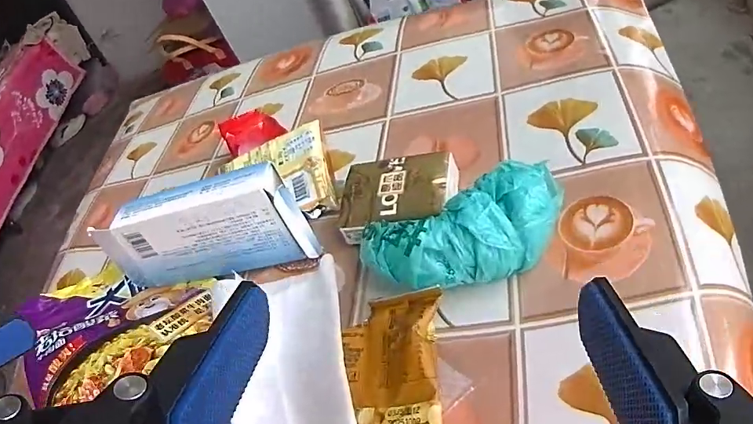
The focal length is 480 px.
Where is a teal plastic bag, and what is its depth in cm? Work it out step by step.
Location: (470, 231)
Endpoints: (449, 198), (488, 283)
Span in pixels = sqrt((488 - 449)**2 + (283 - 198)**2) = 94 px
Physical span ~ 5.0 cm
Distance = focal length * physical span / span in pixels = 480 * 5.0 / 94 = 25.5 cm
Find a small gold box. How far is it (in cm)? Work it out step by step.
Location: (399, 186)
Endpoints: (340, 207), (457, 169)
Span in pixels = sqrt((457 - 340)**2 + (207 - 169)**2) = 123 px
Physical span ~ 8.1 cm
Distance = focal length * physical span / span in pixels = 480 * 8.1 / 123 = 31.6 cm
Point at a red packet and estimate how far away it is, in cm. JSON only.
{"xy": [250, 128], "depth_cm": 40.8}
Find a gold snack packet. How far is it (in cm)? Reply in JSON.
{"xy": [394, 379], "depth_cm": 21.5}
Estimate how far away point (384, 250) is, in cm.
26.2
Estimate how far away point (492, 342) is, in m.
0.248
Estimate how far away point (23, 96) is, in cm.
162.8
